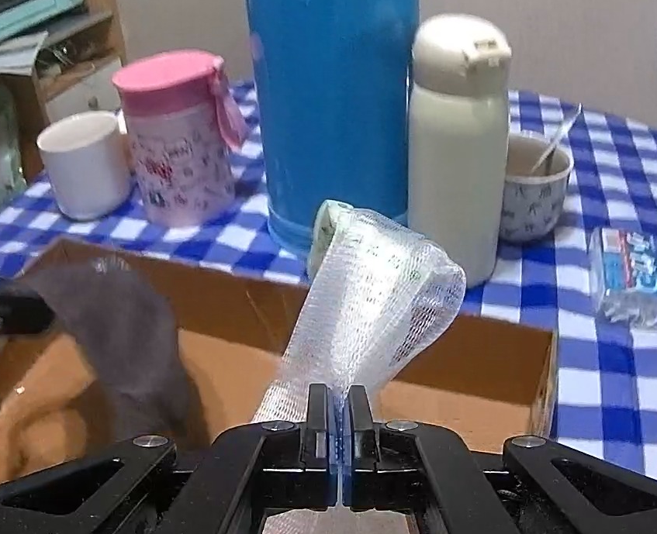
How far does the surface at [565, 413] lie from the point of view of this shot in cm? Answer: Approximately 31.9 cm.
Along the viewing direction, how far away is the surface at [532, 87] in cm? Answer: Maybe 104.7 cm.
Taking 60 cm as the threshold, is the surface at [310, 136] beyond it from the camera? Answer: no
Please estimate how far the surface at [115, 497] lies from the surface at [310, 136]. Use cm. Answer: That's roughly 35.4 cm.
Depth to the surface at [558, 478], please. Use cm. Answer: Roughly 7.4 cm from the viewpoint.
